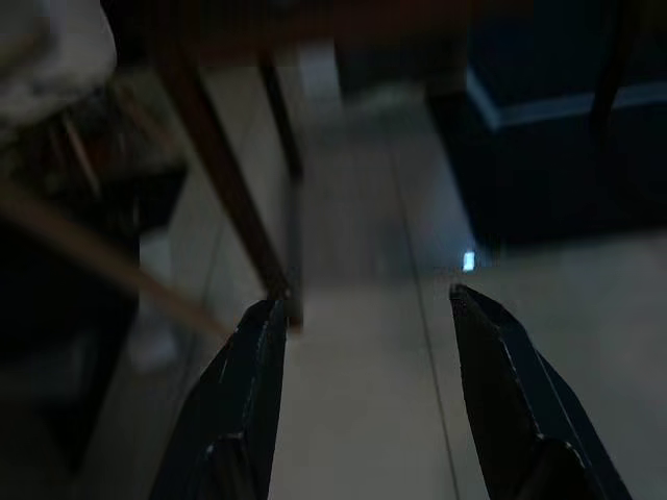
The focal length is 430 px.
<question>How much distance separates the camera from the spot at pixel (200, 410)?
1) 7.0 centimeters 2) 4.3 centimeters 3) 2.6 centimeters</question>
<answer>1</answer>
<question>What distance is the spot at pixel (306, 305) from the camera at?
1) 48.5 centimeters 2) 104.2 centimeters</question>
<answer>2</answer>
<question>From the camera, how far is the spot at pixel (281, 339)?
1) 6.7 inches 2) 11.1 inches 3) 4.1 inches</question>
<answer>3</answer>
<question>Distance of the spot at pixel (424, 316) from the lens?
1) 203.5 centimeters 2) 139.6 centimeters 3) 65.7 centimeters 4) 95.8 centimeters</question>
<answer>4</answer>
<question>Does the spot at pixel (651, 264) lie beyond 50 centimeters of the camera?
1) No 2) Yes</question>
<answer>2</answer>
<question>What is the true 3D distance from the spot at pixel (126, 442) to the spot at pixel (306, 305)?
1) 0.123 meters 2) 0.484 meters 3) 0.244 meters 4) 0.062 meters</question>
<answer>2</answer>
